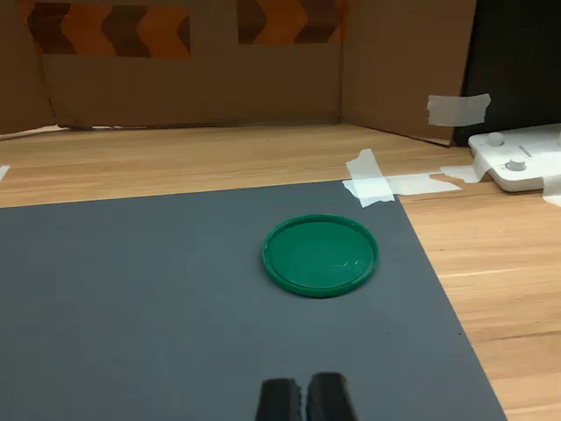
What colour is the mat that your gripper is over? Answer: Dark grey
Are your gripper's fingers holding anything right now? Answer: No, there is nothing between my gripper's fingers.
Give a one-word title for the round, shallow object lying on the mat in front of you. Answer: Lid
Straight-line distance, the spot at pixel (312, 251) to the green lid at (319, 256)? Answer: 0.8 cm
What distance separates the green lid at (319, 256) from the camera? Answer: 40.2 cm
